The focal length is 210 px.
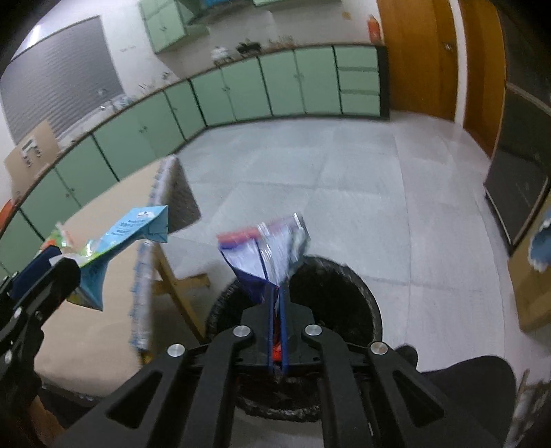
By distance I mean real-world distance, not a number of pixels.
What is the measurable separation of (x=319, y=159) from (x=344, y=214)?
0.55 metres

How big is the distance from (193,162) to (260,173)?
2.654 feet

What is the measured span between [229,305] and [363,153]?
4.188ft

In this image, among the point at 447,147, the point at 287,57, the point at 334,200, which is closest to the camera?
the point at 334,200

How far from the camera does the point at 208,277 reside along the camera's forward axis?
842 millimetres

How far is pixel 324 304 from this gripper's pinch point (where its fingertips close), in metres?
0.39

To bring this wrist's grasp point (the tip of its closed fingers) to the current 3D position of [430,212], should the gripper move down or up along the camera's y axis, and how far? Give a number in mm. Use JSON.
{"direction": "up", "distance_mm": 140}

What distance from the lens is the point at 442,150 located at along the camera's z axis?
1.17 metres

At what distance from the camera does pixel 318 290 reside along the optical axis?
456 mm

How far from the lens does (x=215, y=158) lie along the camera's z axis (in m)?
1.67

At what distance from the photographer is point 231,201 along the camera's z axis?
46.09 inches

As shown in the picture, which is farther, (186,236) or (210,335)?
(186,236)

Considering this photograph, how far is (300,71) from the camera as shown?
4.951 feet

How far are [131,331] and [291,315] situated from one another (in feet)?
0.68

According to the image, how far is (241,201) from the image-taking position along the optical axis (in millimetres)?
1146

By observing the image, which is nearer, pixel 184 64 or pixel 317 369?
pixel 317 369

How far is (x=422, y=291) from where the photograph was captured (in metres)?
0.60

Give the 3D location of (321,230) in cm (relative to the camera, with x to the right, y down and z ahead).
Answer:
(19.5, -1.5, 88.8)

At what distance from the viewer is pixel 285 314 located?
0.09 m

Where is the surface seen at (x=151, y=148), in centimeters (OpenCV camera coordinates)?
(-122.2, -84.3, 169.3)

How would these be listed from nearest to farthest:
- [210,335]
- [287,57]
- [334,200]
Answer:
[210,335] < [334,200] < [287,57]

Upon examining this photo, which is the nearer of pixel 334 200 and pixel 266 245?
pixel 266 245

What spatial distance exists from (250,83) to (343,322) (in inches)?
87.06

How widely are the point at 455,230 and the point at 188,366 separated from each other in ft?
3.56

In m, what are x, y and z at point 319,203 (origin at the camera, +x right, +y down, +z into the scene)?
(0.213, -0.147, 1.007)

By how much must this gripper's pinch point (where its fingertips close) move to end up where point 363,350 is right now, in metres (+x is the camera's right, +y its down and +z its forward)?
(0.034, 0.010, -0.059)

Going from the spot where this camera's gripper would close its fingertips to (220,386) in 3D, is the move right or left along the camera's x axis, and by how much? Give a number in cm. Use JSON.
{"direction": "left", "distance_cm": 1.8}
